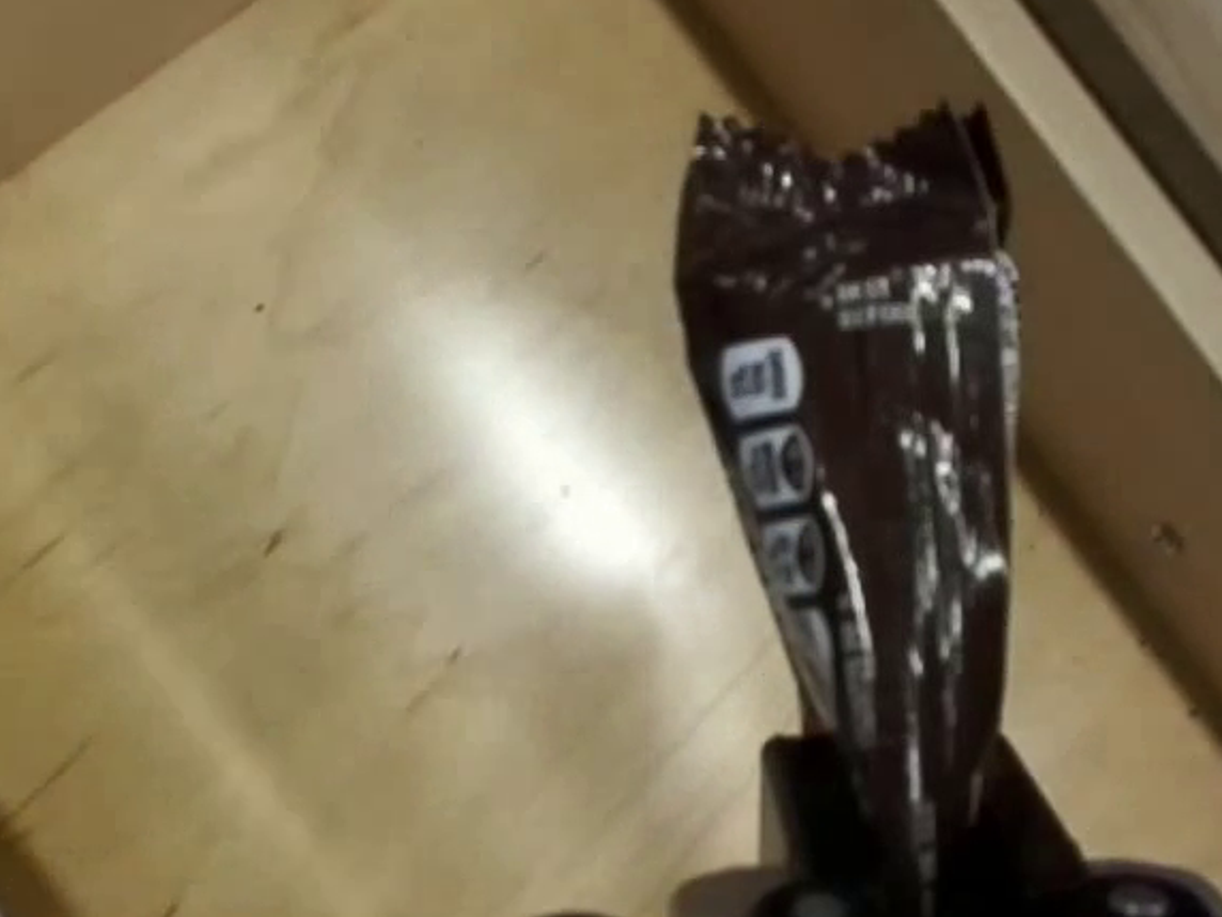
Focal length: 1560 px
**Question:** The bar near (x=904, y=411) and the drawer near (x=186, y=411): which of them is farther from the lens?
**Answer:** the drawer

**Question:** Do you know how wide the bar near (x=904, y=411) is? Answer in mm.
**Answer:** Looks like 25 millimetres.

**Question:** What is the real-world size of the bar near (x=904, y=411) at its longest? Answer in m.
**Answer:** I'd put the bar near (x=904, y=411) at 0.064 metres.

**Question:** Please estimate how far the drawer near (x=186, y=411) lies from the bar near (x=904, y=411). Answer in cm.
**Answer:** Around 24.7 centimetres.

